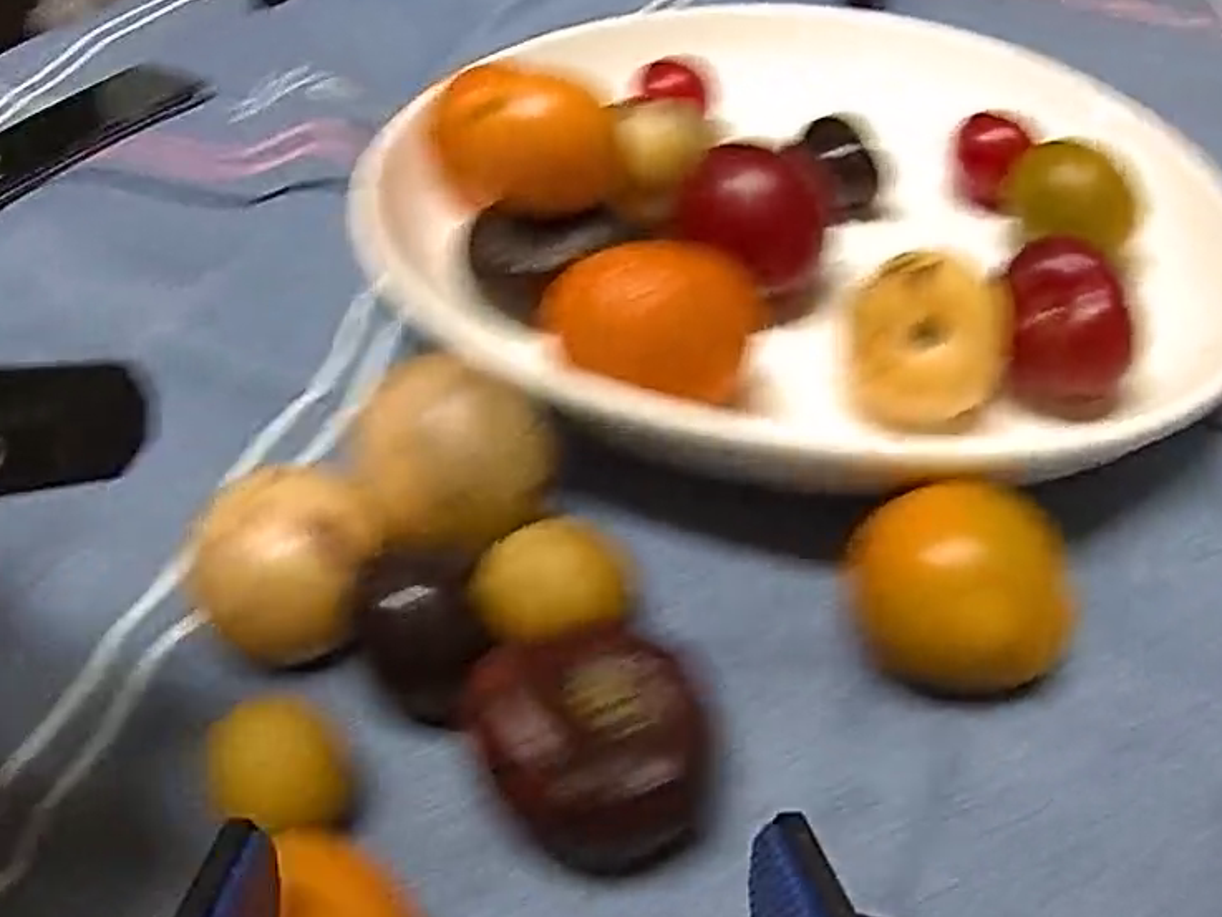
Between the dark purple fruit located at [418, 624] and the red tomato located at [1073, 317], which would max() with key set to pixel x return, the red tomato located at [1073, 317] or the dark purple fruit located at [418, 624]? the red tomato
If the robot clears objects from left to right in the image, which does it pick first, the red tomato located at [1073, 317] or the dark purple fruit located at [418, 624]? the dark purple fruit
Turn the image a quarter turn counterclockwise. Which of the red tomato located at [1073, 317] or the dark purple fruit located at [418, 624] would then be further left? the red tomato
